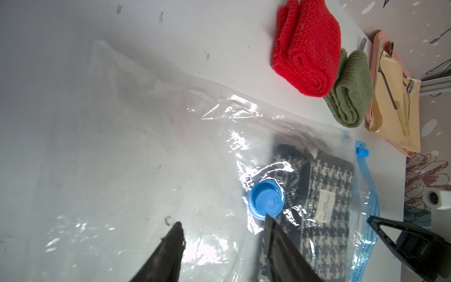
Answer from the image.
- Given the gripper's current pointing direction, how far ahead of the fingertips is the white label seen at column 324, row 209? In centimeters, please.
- 11.7 centimetres
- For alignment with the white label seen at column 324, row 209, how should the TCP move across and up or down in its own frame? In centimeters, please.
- 16.2 centimetres to the right, then 12.4 centimetres down
